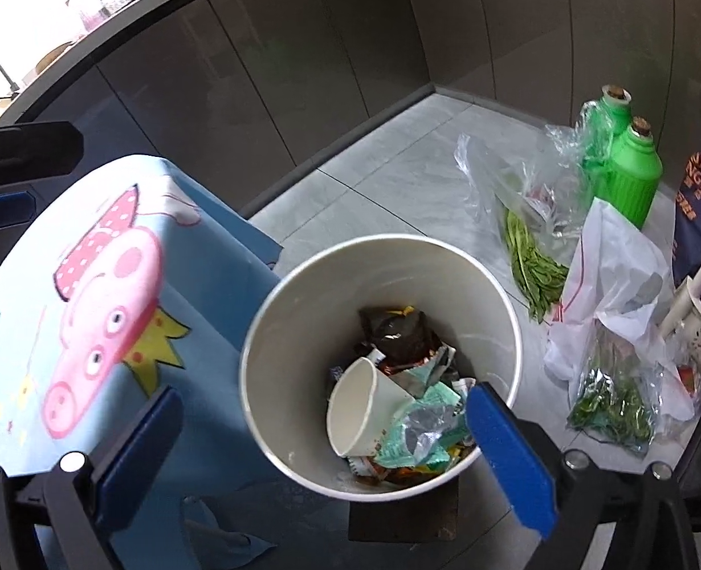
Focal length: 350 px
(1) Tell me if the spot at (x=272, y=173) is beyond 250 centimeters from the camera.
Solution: No.
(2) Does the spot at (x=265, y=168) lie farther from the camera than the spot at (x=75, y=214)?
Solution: Yes.
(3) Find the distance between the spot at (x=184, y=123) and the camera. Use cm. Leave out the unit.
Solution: 82.4
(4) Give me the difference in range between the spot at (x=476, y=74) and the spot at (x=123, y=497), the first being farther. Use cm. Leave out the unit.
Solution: 99.1
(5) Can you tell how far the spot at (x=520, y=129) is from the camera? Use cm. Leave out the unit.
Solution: 102.8
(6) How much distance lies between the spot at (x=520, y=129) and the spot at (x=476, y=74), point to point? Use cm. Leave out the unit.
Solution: 26.1
